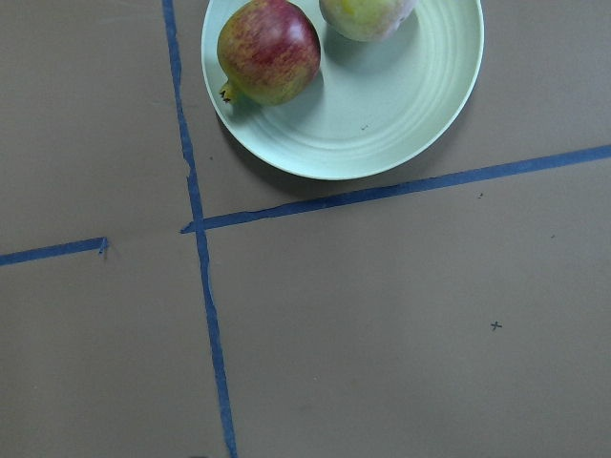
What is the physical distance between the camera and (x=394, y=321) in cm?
37.7

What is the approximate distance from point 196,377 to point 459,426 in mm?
231

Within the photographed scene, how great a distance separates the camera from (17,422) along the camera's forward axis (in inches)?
16.52

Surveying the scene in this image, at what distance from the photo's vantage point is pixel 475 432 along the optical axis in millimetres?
366

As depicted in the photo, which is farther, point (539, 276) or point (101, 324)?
point (101, 324)

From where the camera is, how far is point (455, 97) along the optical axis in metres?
0.350

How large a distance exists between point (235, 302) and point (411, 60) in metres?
0.259

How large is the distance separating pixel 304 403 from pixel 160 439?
13.7 cm

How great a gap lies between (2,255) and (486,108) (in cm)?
46.7

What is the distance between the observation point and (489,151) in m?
0.370

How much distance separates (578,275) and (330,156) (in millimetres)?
225

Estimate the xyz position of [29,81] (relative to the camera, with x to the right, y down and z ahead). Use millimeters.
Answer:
(-270, -142, 428)

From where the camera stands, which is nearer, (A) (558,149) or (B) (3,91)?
(A) (558,149)

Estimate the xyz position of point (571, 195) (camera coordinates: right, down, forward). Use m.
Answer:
(0.217, -0.027, 0.361)

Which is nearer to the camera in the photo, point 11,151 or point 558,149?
point 558,149

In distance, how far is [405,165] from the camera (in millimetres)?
379

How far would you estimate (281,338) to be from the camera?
1.276 ft

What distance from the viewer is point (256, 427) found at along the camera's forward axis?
0.389 m

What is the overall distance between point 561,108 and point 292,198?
23.6 centimetres

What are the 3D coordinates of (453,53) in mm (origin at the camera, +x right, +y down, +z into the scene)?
(120, -142, 360)

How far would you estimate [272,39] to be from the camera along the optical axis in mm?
317
